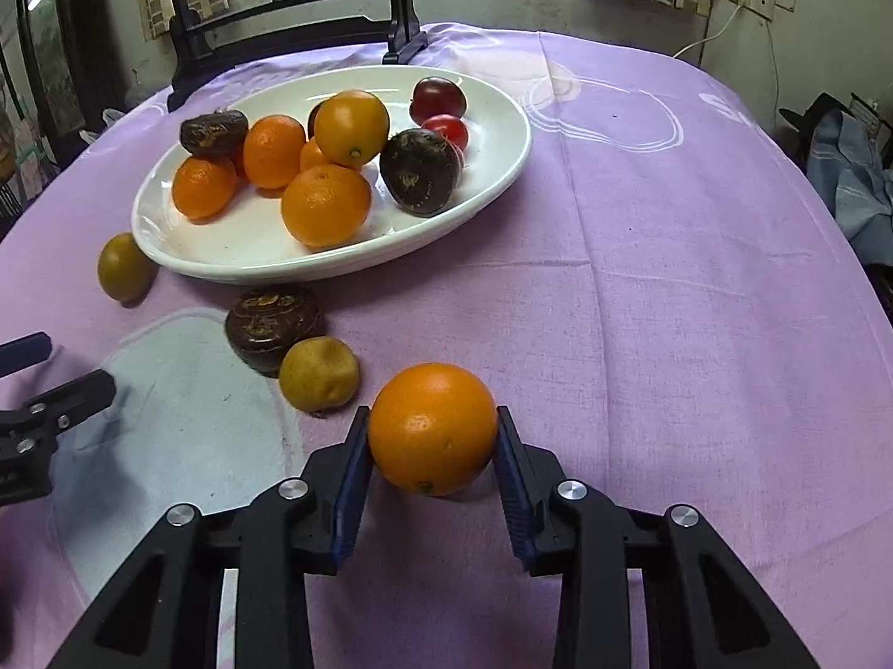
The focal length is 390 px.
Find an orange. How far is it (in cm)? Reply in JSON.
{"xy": [433, 420], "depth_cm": 9.7}
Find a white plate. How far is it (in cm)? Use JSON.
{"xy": [245, 245], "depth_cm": 18.6}
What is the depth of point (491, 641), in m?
0.09
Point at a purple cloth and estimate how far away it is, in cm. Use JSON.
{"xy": [674, 318], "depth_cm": 15.2}
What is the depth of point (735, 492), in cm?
10.2
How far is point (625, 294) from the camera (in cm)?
16.2
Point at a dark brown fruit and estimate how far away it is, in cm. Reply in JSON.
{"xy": [270, 318], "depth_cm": 13.8}
